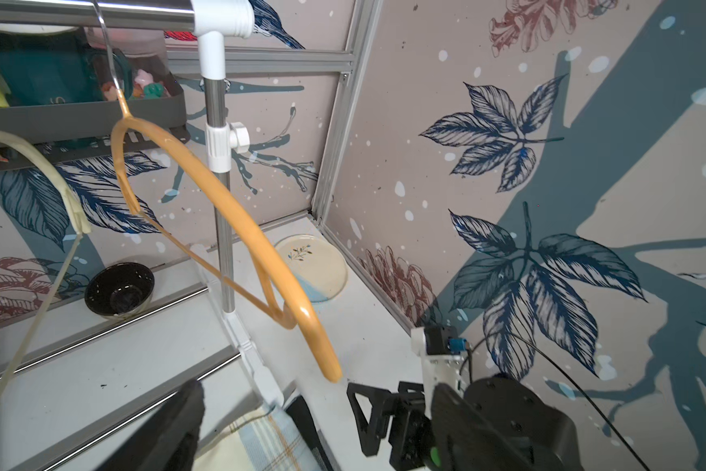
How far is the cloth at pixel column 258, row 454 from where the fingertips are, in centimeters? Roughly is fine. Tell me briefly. Around 43 centimetres, I'd say.
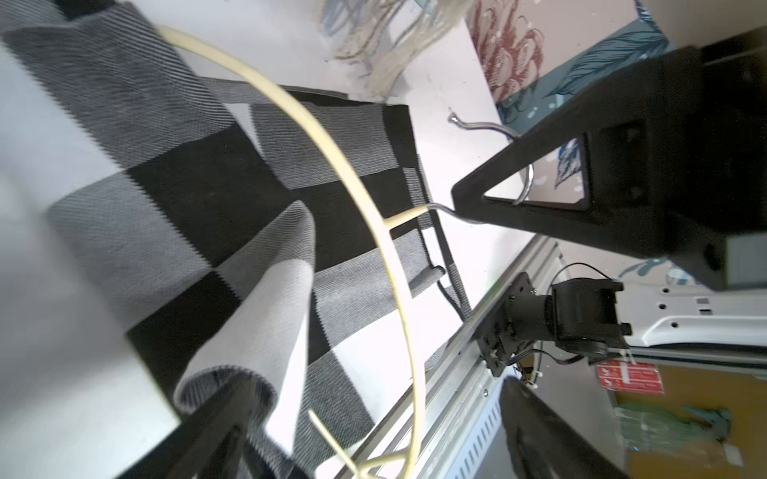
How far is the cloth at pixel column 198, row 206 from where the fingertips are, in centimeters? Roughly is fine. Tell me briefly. Around 16 centimetres, I'd say.
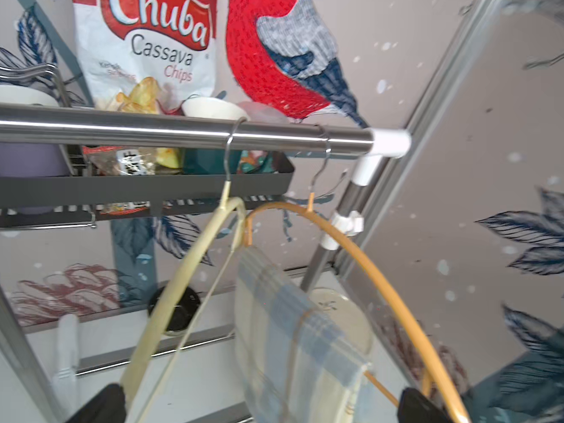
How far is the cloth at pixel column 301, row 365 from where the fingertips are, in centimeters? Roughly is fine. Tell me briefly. Around 24 centimetres, I'd say.
